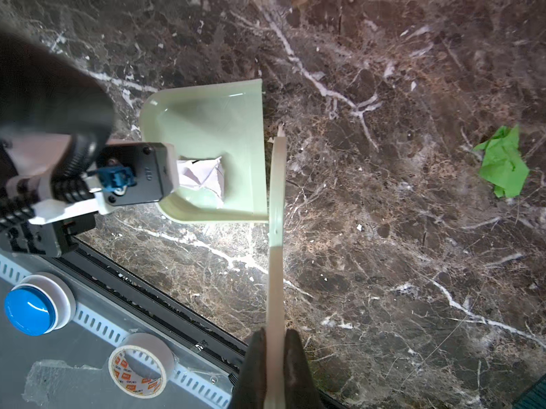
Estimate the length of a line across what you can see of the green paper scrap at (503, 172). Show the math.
True size ≈ 7.0 cm
Edge pixels: (494, 133), (509, 197)
Size in the image = √((509 - 494)² + (197 - 133)²) = 66 px
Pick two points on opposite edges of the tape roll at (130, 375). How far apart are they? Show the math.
True size ≈ 9.6 cm
Edge pixels: (124, 391), (159, 339)
Size in the image = √((159 - 124)² + (391 - 339)²) = 63 px
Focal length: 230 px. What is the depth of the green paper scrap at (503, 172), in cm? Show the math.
Distance from the camera = focal length × true size / size in the image = 230 × 7.0 / 66 = 24.4 cm
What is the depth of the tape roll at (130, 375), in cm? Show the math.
Distance from the camera = focal length × true size / size in the image = 230 × 9.6 / 63 = 35.0 cm
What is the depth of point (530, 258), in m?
0.277
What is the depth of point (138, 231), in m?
0.322
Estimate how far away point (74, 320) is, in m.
0.364
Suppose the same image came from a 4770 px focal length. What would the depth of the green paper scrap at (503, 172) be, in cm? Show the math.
Distance from the camera = focal length × true size / size in the image = 4770 × 7.0 / 66 = 505.9 cm
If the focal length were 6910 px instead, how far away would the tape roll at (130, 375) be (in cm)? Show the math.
Distance from the camera = focal length × true size / size in the image = 6910 × 9.6 / 63 = 1053.0 cm
